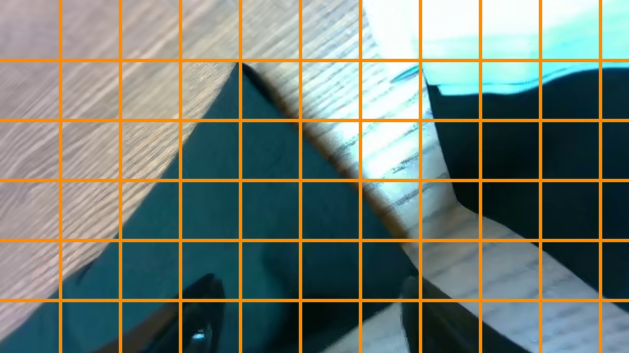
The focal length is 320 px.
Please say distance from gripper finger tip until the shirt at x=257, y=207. Roughly 5.7 cm.
